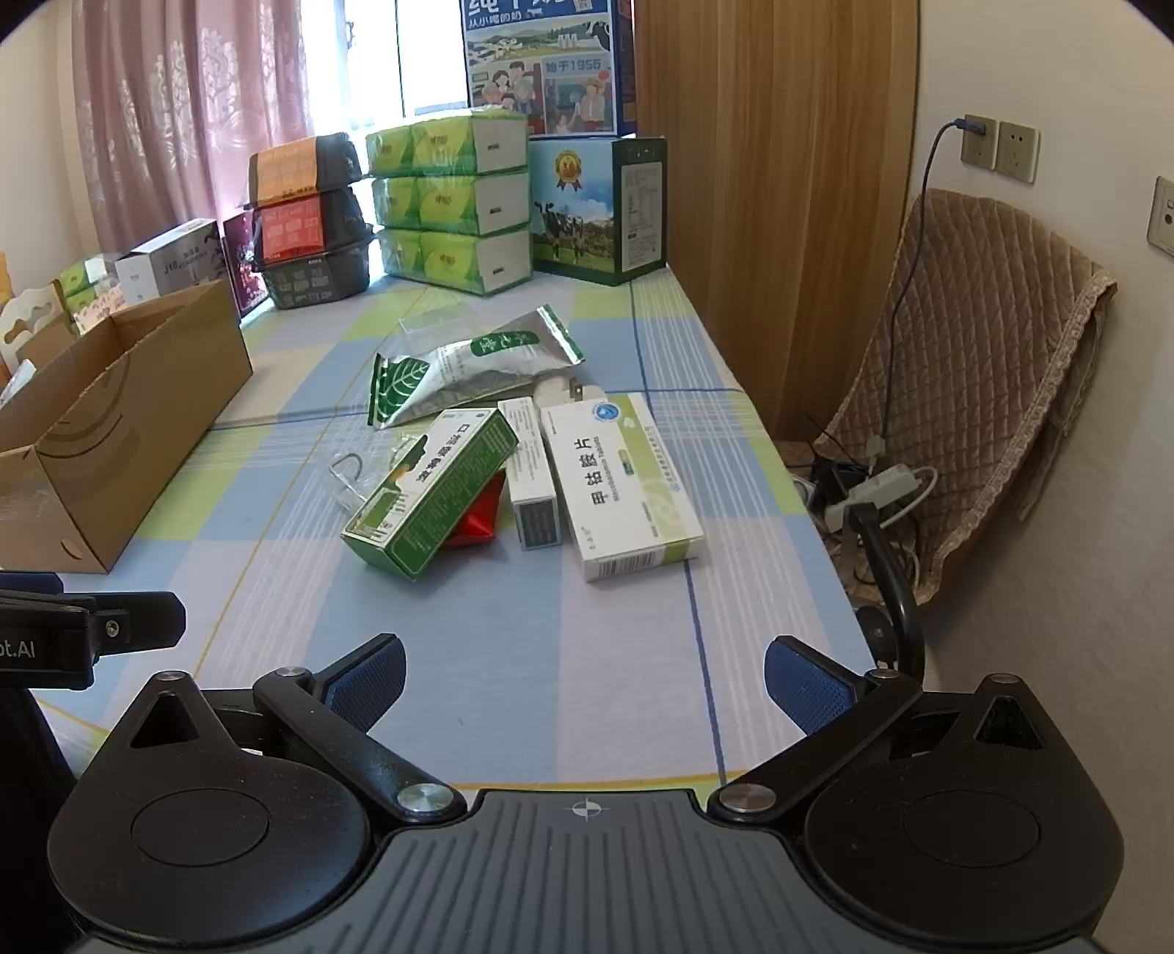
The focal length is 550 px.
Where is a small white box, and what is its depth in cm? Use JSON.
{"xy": [532, 477], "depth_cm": 33.4}
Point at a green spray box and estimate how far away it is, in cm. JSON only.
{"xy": [433, 493], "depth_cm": 30.6}
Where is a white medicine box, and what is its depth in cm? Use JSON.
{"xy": [624, 484], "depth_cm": 32.8}
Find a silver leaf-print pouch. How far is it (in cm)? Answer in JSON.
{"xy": [462, 367], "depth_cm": 45.8}
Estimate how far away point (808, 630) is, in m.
0.282
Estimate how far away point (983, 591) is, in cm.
69.7
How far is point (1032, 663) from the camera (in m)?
0.572
